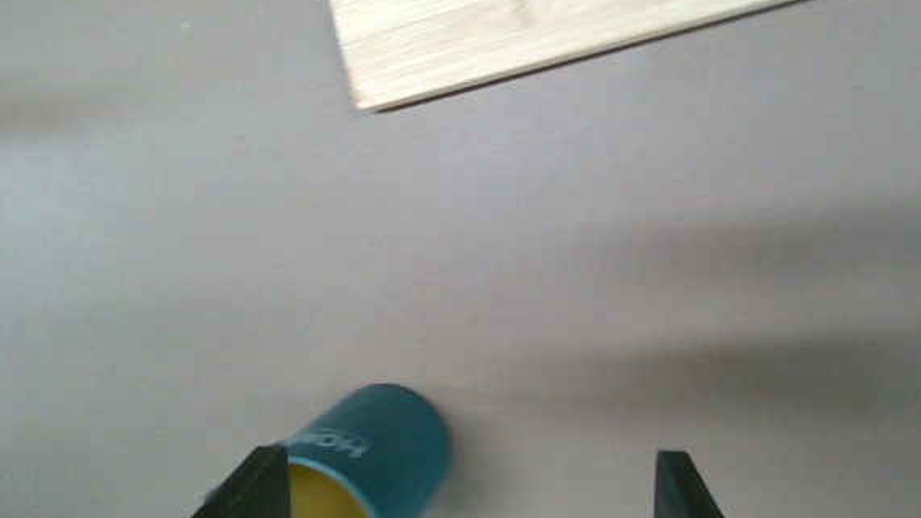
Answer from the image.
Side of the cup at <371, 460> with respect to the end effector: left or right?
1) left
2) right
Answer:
1
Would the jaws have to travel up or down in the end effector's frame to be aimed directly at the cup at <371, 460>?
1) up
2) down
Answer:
2
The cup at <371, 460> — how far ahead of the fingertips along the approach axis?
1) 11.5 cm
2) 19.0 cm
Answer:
1
